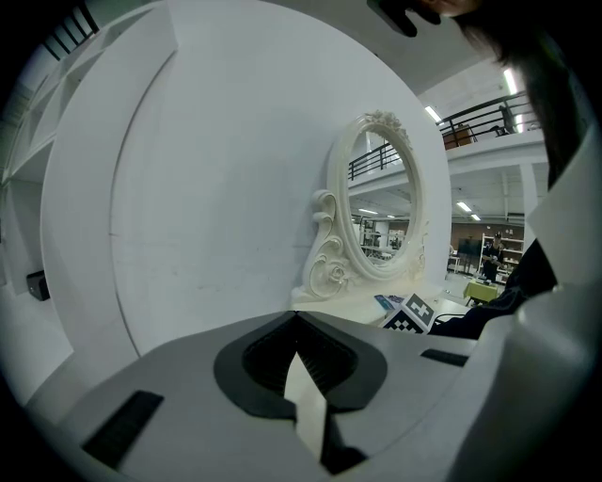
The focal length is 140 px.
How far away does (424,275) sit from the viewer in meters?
0.594

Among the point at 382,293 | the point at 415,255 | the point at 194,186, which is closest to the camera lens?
the point at 194,186

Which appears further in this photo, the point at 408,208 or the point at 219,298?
the point at 408,208

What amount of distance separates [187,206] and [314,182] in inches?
15.18

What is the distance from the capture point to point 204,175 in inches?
13.32

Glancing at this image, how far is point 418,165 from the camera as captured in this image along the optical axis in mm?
504

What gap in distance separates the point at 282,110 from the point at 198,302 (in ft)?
2.221

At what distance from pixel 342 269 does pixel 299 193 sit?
0.266m

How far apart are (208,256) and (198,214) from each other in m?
0.123

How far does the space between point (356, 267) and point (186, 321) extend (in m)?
0.587

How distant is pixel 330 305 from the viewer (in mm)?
398

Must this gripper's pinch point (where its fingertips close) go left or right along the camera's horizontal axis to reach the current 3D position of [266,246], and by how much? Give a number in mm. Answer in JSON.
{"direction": "left", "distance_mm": 101}

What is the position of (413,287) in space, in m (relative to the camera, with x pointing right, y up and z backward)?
(0.532, -0.219, -0.531)

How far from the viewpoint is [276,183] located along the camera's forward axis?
0.398 metres

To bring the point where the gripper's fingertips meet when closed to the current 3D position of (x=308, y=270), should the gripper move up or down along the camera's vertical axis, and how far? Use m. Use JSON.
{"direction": "down", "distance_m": 0.033}

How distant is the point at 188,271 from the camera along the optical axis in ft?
1.146

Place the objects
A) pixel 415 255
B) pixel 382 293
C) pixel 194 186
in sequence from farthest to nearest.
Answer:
1. pixel 415 255
2. pixel 382 293
3. pixel 194 186

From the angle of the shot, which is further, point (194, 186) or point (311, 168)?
point (311, 168)

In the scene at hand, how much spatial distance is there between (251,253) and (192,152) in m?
0.355

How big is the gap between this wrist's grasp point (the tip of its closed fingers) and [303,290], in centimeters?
30.8

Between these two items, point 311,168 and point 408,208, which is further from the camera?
point 408,208

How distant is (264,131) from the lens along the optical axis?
1.212ft

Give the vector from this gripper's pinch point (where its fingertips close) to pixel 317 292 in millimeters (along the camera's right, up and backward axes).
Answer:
(49, -101, -293)

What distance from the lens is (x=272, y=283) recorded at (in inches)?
16.63

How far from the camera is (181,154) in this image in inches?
12.12

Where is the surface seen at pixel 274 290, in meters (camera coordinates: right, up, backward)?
(-0.076, -0.157, -0.425)

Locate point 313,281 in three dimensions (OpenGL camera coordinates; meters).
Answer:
(0.044, -0.118, -0.398)
